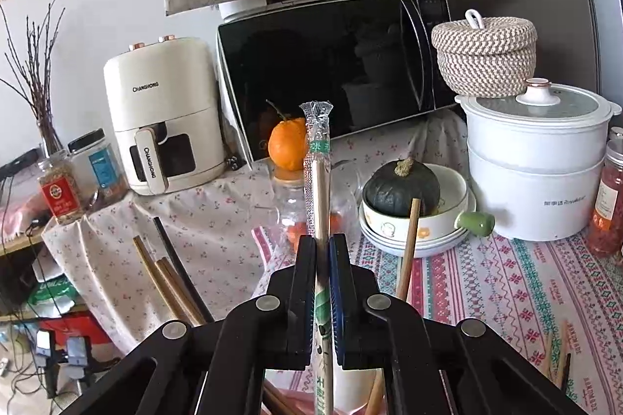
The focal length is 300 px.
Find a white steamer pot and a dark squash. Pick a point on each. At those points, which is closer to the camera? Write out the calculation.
White steamer pot: at (536, 145), depth: about 27.7 cm
Dark squash: at (402, 180), depth: about 37.8 cm
Comparison: 27.7 < 37.8
Closer to the camera: white steamer pot
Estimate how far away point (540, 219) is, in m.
0.306
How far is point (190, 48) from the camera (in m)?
0.501
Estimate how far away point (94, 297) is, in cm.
50.0
